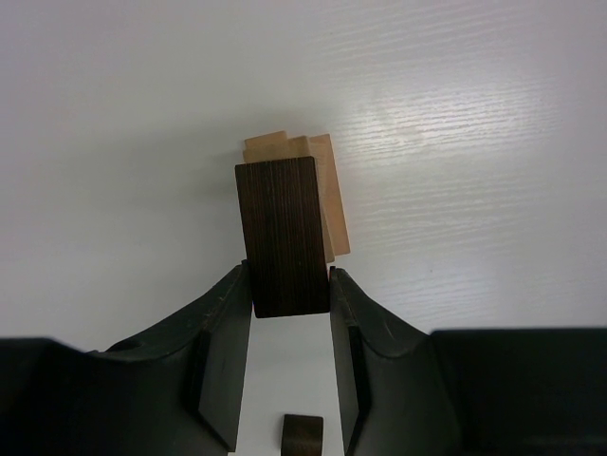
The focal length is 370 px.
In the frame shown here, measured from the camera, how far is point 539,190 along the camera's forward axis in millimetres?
234

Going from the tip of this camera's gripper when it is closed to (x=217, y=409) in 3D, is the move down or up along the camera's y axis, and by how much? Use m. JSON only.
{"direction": "down", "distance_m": 0.026}

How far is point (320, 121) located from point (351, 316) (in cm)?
16.4

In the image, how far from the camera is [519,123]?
0.225 metres

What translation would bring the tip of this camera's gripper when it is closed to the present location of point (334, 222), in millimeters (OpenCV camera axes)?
(24, -22, 83)

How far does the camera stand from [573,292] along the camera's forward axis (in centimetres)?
24.7

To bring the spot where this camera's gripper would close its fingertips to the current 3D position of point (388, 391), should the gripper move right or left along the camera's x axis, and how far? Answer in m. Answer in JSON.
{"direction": "right", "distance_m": 0.018}

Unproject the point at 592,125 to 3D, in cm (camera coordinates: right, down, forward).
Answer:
(17.4, -6.2, 22.4)

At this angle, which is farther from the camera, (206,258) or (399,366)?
(206,258)

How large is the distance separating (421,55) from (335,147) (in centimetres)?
7.4

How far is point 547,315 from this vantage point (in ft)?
0.826

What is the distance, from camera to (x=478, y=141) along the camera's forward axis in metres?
0.229

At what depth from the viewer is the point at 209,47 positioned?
0.223 meters

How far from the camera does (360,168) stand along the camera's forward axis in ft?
0.773

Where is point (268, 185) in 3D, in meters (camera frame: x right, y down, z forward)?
(-0.014, -0.015, 0.135)

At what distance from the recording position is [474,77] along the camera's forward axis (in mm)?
221

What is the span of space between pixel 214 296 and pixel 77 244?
19.7 cm

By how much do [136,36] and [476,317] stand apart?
0.934ft

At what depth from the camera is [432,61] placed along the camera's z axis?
0.721 feet

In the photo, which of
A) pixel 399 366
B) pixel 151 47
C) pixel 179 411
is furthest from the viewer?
pixel 151 47

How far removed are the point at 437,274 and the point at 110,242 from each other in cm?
22.3

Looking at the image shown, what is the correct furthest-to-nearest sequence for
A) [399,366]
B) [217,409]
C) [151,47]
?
1. [151,47]
2. [217,409]
3. [399,366]

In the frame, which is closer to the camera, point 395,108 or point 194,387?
point 194,387

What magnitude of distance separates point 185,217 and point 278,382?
0.137 m

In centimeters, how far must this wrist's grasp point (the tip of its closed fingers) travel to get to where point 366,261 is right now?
11.0

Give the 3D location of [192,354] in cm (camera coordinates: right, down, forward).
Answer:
(-2.2, 2.5, 7.2)
